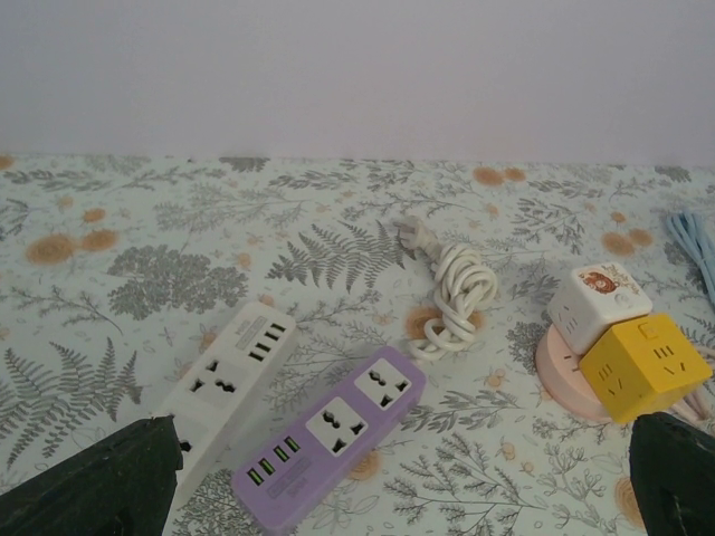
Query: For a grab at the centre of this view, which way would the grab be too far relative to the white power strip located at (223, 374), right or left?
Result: right
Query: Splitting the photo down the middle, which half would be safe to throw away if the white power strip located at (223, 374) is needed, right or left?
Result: right
